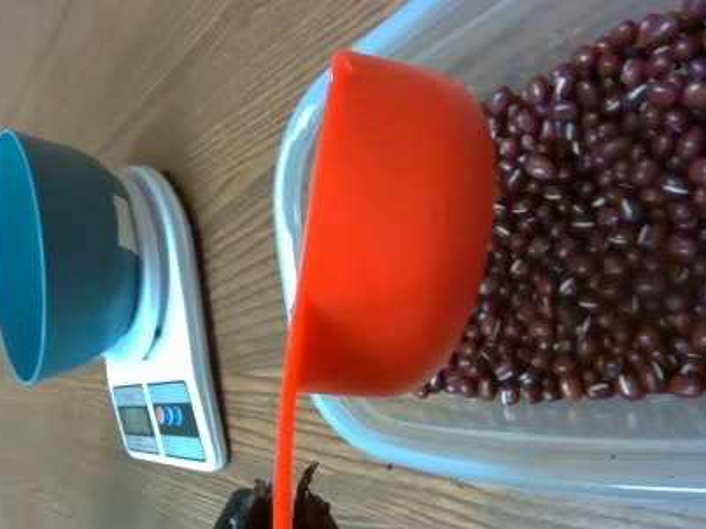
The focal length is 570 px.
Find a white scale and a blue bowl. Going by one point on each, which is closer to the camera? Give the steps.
White scale: pixel (158, 359), depth ≈ 39.3 cm
Blue bowl: pixel (63, 272), depth ≈ 31.6 cm
Comparison: 31.6 < 39.3
Closer to the camera: blue bowl
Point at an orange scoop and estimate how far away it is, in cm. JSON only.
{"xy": [403, 176], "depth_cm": 9.4}
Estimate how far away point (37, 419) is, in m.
0.80
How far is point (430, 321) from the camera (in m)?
0.10
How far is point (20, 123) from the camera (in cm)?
75.9
